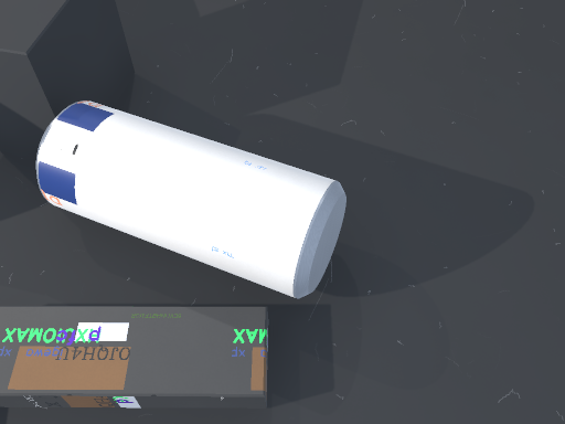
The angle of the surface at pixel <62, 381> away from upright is 90°.
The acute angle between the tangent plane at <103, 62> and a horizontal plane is 90°.
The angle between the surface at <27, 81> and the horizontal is 90°.
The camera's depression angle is 54°.
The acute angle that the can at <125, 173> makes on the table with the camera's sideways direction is 24°.
